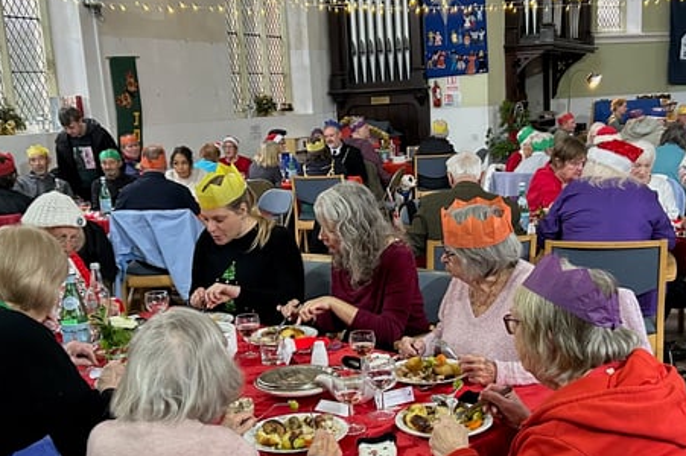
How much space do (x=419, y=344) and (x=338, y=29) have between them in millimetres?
10464

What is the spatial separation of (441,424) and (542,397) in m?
0.37

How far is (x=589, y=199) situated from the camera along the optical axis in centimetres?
390

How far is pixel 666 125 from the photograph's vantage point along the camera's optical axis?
7.19m

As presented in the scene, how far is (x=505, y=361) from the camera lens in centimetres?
243

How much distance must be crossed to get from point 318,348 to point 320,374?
0.59 ft

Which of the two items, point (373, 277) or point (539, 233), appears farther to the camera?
point (539, 233)

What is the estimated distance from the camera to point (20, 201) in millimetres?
5679

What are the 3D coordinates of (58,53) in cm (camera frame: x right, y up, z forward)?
(-309, 188, 904)

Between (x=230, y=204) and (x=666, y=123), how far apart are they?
5.52 m

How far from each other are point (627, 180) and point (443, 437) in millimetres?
2548

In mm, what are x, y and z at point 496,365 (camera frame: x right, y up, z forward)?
(436, -390, 2245)

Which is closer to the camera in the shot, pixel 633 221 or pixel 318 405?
pixel 318 405

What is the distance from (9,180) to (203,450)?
481 centimetres

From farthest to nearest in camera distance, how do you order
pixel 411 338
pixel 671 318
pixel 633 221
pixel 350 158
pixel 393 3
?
1. pixel 393 3
2. pixel 350 158
3. pixel 671 318
4. pixel 633 221
5. pixel 411 338

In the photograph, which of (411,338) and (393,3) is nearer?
(411,338)

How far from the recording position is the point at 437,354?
2.51 metres

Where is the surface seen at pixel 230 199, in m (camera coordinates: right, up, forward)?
(-0.45, 0.11, 3.30)

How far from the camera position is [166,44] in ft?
32.8

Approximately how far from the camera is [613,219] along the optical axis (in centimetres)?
384

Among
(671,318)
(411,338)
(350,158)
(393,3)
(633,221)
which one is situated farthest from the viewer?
(393,3)

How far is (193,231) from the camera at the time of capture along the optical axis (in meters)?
5.42

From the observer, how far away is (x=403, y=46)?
467 inches
